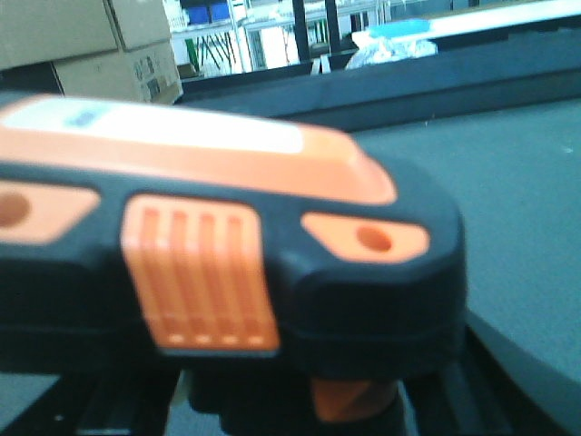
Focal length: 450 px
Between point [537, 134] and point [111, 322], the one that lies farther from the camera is point [537, 134].
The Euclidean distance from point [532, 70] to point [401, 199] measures 66.1 cm.
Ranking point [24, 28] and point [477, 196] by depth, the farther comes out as point [24, 28].
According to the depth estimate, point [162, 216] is 6.5 cm from the camera.
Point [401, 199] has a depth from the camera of 7.6 cm.
